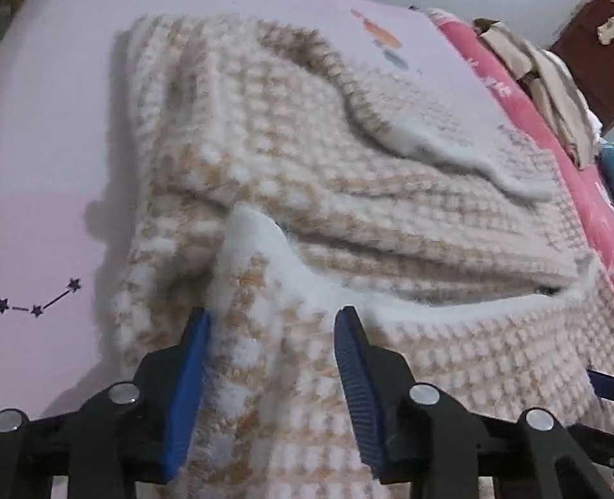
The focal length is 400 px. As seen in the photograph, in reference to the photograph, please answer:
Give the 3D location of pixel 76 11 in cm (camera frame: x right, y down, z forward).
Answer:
(-16.1, -16.9, 21.1)

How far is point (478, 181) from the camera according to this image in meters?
0.263

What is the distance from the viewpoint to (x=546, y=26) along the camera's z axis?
2.239 meters

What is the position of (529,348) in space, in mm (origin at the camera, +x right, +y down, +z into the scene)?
(130, 58, 202)

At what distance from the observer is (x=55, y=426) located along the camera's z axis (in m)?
0.067

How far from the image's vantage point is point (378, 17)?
0.534 m

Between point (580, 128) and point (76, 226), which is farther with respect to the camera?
point (580, 128)

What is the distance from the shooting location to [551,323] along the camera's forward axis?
0.235 meters

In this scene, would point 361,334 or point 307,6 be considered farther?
point 307,6

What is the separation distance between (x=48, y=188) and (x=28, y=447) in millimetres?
123

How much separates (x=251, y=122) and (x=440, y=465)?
6.49 inches

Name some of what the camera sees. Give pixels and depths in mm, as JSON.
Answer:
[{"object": "bed", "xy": [22, 151], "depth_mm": 146}]

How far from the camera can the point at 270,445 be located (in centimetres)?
11.8

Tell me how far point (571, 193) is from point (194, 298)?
0.548 metres

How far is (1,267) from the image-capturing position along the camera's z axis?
119 millimetres

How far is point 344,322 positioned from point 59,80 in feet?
0.647

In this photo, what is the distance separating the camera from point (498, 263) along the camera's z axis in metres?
0.214

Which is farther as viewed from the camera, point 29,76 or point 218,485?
point 29,76
